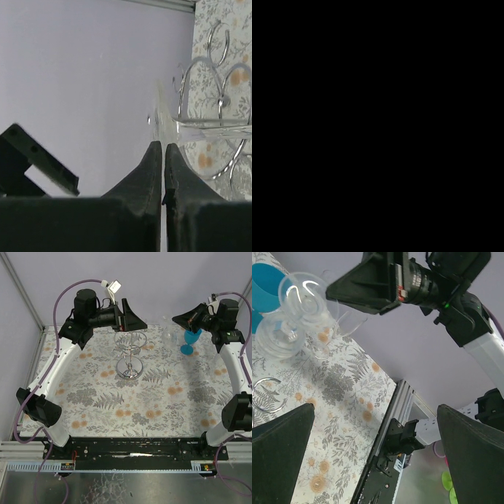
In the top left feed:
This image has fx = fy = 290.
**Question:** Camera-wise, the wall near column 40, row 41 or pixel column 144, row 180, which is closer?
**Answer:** pixel column 144, row 180

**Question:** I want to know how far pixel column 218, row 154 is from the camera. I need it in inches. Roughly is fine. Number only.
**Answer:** 28

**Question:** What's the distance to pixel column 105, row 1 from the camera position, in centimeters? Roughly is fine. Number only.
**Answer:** 86

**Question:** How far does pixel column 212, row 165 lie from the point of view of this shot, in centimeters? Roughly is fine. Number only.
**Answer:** 75

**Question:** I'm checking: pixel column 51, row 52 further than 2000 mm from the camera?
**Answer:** no

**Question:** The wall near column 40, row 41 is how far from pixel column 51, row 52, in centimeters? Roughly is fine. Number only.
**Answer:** 4

